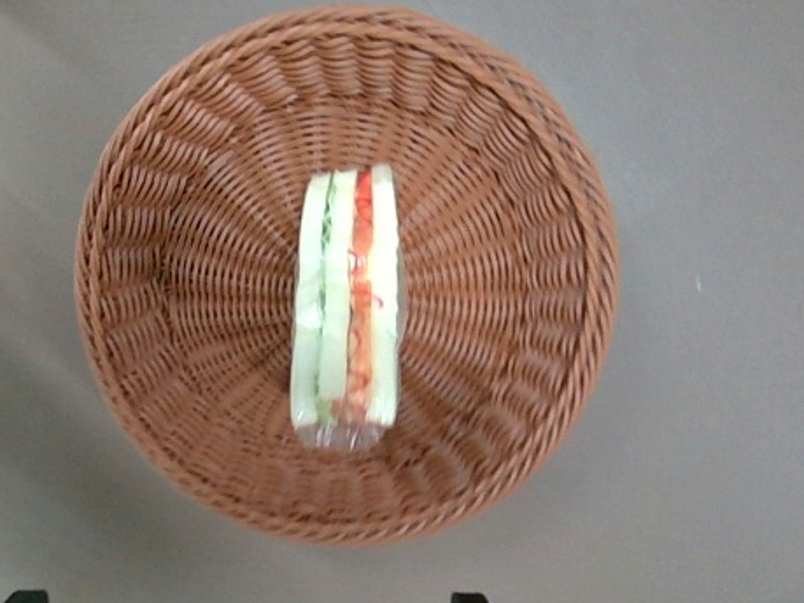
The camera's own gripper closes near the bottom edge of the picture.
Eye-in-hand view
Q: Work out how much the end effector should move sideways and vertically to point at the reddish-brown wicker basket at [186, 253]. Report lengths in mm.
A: 59 mm to the left and 89 mm up
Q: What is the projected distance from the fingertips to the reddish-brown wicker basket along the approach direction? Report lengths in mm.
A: 267 mm
